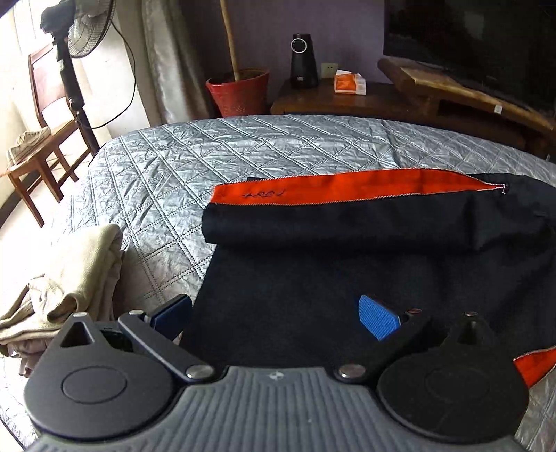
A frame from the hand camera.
Which one is more in the foreground, the spot at [110, 229] or the spot at [393, 98]?
a) the spot at [110, 229]
b) the spot at [393, 98]
Answer: a) the spot at [110, 229]
whats closer to the camera the spot at [167, 56] or the spot at [251, 53]
a) the spot at [167, 56]
b) the spot at [251, 53]
Answer: a) the spot at [167, 56]
What is the distance between the camera and the spot at [377, 237]?
a) 13.4 cm
b) 8.3 cm
c) 21.7 cm
Answer: c) 21.7 cm
Can you tell if the spot at [128, 162] is more than 20 cm away from the camera?
a) Yes
b) No
Answer: a) Yes
Work out how far the spot at [286, 98] is from the camera's viewpoint.
a) 145.4 cm
b) 87.7 cm
Answer: b) 87.7 cm
